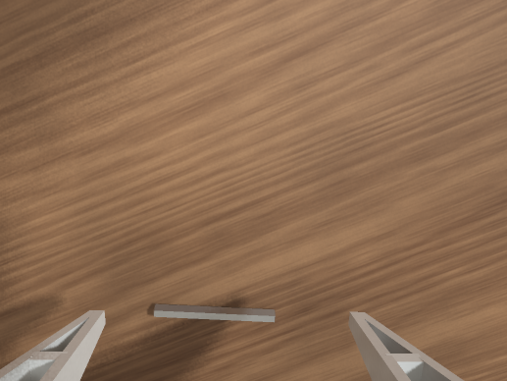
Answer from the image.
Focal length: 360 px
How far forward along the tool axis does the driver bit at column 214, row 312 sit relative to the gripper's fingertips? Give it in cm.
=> 3.8 centimeters ahead.
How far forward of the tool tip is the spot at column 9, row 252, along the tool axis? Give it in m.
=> 0.041 meters ahead.
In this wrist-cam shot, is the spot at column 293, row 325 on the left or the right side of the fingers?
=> Right, no doubt.
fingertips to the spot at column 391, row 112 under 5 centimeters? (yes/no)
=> no
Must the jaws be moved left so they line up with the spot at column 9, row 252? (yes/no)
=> yes
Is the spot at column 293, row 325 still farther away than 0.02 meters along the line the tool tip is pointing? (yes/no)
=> yes
